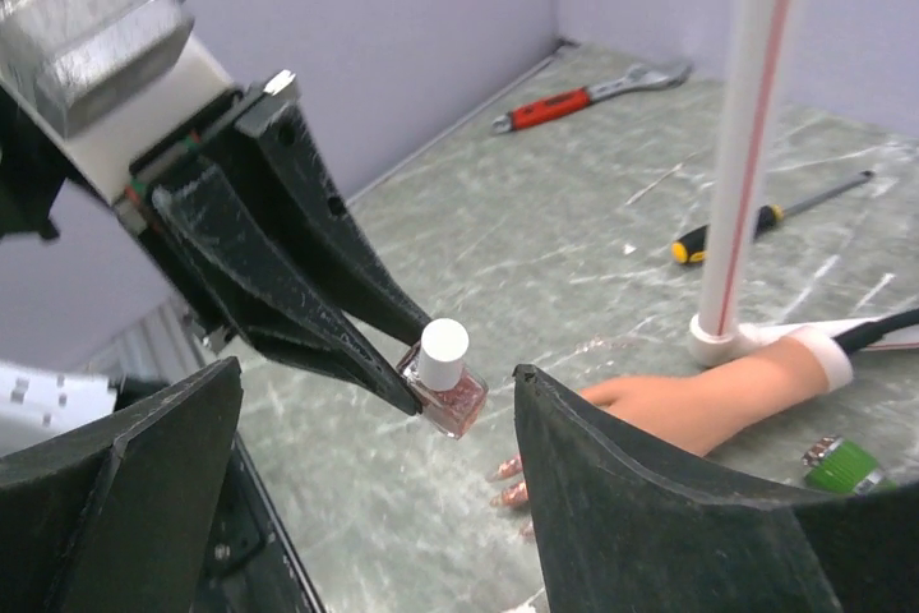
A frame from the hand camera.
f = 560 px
the small bottle at (447, 386) distance to camera (millimeters) = 203
the small bottle at (447, 386) horizontal side vs hand = right
the white pipe at (762, 101) left/right of gripper = right
forward reach from the jaw tips to the white pipe at (762, 101) (millimeters) = 167
